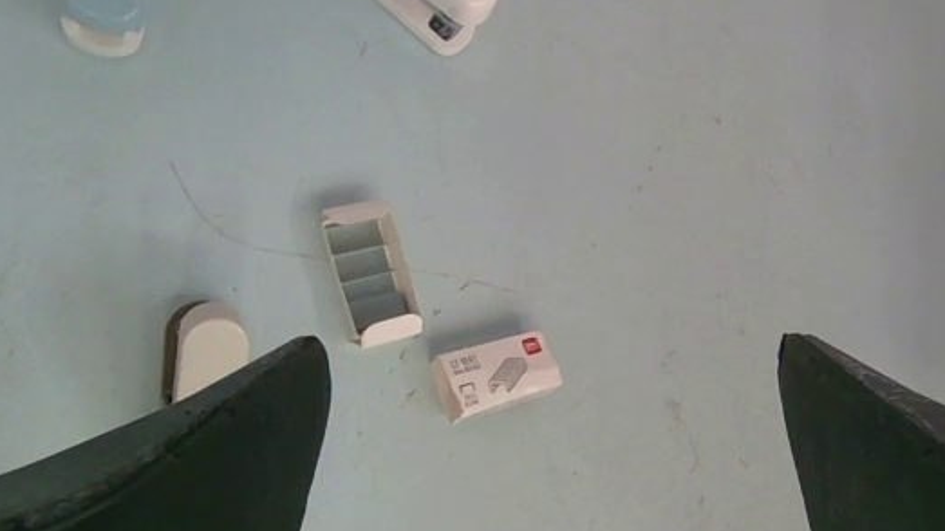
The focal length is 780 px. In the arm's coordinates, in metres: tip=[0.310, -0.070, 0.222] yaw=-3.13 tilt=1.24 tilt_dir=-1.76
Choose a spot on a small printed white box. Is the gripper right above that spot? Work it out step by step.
Small printed white box: at (501, 374)
Where the gripper would land: (301, 435)
Offset right in the picture ≈ 0.081 m
Offset up in the picture ≈ 0.029 m
Picture right, in the arm's axes = (cos(yaw), sin(yaw)) = (cos(-3.13), sin(-3.13)) = (-1.000, -0.012)
Picture up, in the arm's axes = (-sin(yaw), cos(yaw)) = (0.012, -1.000)
Move = offset right × picture right + offset up × picture up = 0.081 × (-1.000, -0.012) + 0.029 × (0.012, -1.000) = (-0.081, -0.030) m
Target = tip + move = (0.310, -0.070) + (-0.081, -0.030) = (0.229, -0.100) m
Length of the move = √((-0.081)² + (-0.030)²) = 0.086 m
Lined up (within 0.02 m)? 0.086 ≥ 0.02, so no
